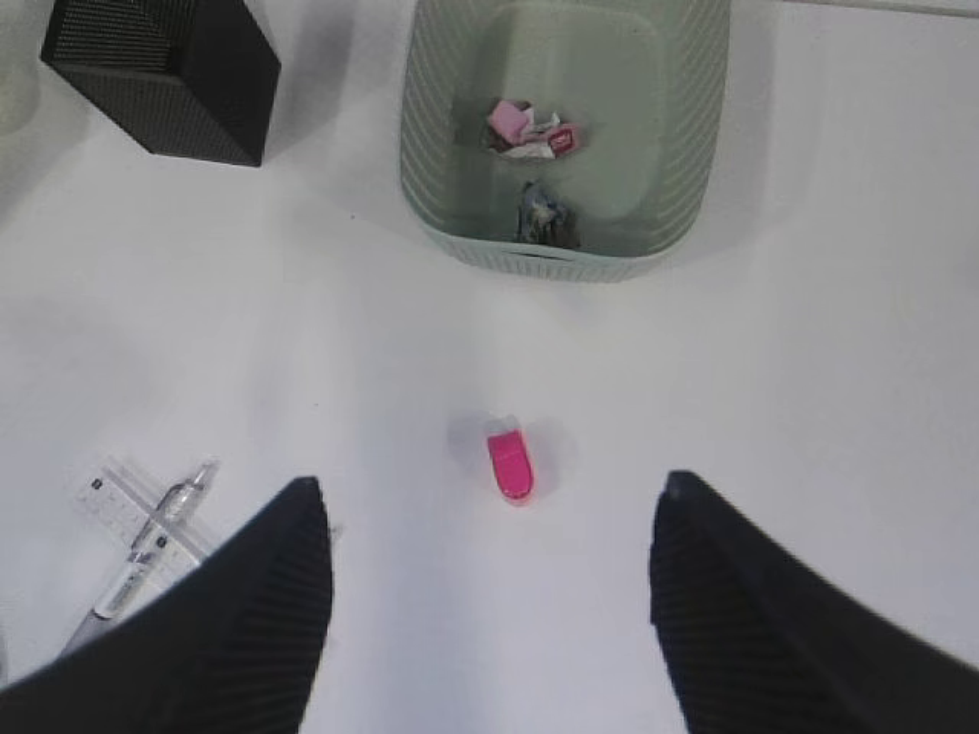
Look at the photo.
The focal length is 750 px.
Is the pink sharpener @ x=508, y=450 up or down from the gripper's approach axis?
Down
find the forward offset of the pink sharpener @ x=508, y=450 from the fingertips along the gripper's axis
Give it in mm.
Approx. 235mm
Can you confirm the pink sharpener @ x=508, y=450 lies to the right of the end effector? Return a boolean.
True
